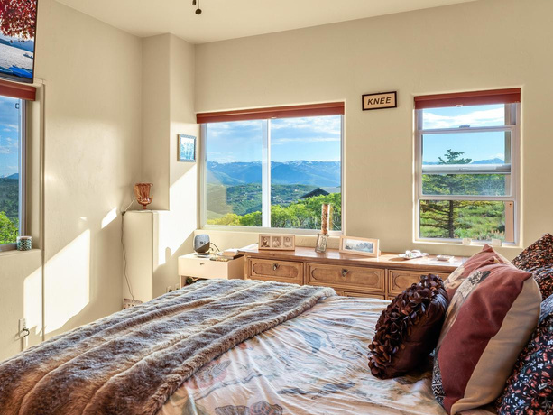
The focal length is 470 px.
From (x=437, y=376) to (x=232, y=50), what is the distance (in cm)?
375

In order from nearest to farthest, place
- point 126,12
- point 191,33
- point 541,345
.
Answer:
1. point 541,345
2. point 126,12
3. point 191,33

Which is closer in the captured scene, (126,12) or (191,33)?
(126,12)

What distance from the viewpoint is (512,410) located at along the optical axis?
1.26 meters

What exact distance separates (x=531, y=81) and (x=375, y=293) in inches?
75.1

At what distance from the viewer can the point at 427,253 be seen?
3962mm

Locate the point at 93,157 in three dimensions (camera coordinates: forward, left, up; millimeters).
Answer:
(3786, 1545, 422)

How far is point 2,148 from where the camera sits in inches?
124

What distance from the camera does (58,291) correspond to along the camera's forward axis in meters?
3.48

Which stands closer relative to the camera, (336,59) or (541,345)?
(541,345)

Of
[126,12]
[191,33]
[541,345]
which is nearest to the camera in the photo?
[541,345]

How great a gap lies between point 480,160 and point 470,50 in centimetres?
85

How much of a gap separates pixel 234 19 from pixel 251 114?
933mm

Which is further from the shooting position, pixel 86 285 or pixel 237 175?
pixel 237 175

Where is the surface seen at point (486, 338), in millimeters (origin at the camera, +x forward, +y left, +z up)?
(1367, -546, -343)

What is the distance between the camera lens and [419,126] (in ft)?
13.4

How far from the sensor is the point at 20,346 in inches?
125

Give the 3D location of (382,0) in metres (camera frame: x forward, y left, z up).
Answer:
(3.64, -0.79, 1.58)

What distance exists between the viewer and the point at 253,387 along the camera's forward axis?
4.74 ft

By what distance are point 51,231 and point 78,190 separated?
0.41 metres

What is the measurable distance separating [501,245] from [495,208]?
0.30 meters

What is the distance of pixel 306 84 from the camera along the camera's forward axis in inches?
169

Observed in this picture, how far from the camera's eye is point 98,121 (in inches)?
151
